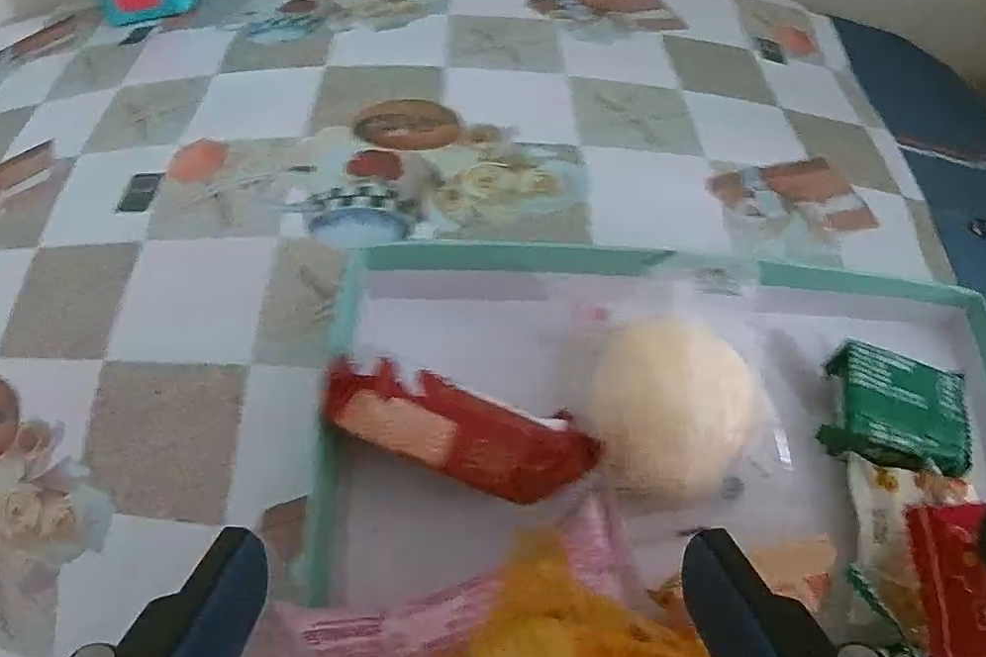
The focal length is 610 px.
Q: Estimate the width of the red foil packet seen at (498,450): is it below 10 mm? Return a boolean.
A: false
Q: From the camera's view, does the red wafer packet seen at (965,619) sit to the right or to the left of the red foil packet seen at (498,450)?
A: right
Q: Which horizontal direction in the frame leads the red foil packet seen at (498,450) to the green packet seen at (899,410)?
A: right
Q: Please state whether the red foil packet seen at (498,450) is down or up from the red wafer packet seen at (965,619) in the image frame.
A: up
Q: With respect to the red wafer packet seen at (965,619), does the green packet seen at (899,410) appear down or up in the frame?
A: up
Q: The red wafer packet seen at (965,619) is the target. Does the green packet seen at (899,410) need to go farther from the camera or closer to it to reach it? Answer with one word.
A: closer
